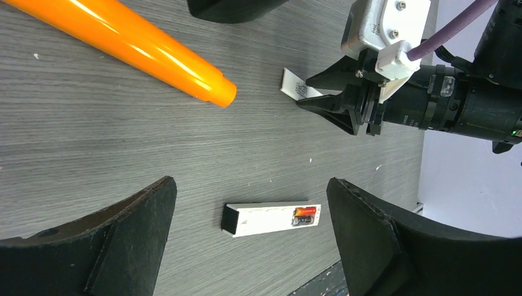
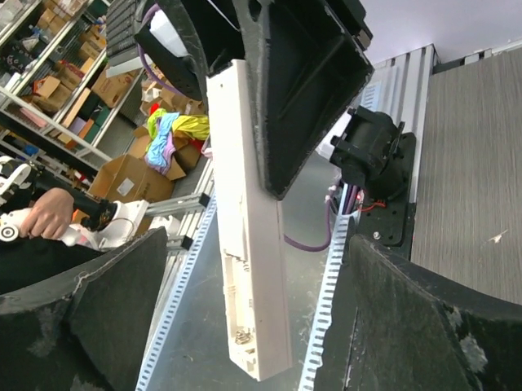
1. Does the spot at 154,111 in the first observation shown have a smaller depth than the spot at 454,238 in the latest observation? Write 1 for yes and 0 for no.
1
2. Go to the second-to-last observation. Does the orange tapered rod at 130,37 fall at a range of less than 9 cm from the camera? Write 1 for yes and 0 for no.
0
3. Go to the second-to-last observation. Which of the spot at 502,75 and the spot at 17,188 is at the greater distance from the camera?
the spot at 502,75
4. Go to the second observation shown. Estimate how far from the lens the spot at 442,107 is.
56.5 cm
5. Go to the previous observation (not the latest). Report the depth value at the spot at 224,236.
28.5 cm
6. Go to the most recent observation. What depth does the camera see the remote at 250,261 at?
16.2 cm
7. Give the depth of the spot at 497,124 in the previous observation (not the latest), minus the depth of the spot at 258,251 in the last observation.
6.7 cm
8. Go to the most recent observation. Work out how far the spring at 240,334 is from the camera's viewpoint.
17.7 cm
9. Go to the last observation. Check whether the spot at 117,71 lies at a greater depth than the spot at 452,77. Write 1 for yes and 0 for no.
1
